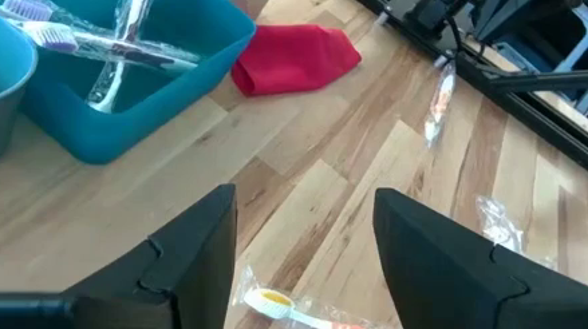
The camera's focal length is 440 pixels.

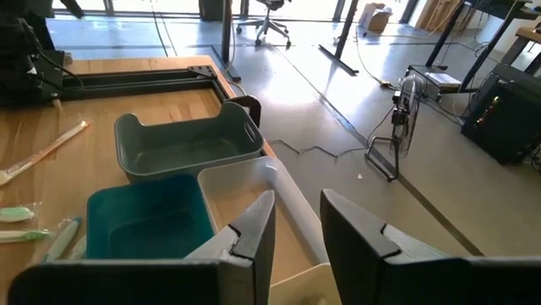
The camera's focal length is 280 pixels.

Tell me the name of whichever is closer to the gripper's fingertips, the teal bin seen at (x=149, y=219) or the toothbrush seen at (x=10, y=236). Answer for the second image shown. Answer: the teal bin
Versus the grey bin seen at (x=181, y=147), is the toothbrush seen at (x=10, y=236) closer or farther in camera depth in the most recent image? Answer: closer
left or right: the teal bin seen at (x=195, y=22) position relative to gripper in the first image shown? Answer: left
